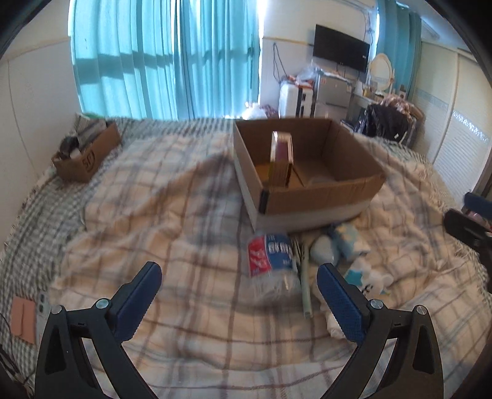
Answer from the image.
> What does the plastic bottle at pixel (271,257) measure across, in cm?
5
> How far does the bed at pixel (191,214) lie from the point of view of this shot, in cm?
29
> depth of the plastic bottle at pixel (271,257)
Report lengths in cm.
21
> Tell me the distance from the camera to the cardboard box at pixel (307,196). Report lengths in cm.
21
